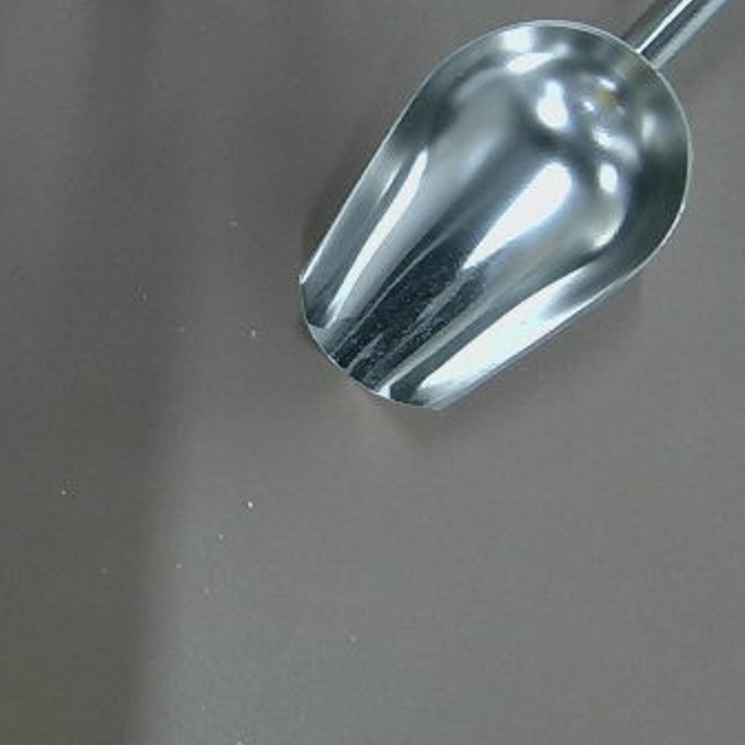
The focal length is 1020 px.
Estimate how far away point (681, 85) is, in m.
0.39
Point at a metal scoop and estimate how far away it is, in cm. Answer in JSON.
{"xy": [508, 231], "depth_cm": 36.4}
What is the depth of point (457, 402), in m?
0.38
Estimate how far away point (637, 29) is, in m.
0.35
